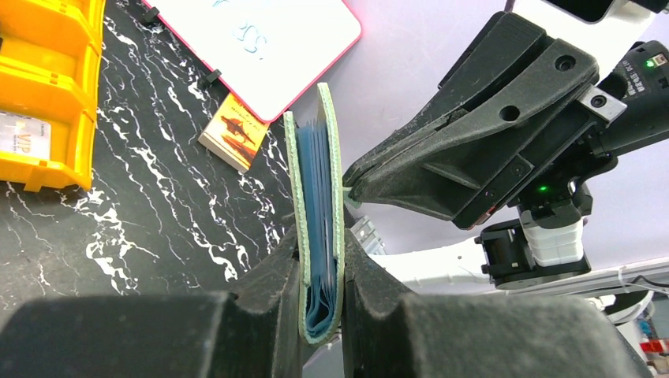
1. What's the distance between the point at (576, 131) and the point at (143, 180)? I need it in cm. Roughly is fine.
54
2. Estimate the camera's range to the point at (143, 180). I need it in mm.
525
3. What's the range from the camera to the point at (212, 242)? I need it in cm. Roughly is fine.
57
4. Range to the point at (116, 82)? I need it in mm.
555
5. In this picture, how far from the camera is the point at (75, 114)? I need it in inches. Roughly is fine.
18
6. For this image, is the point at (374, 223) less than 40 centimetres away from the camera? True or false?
False
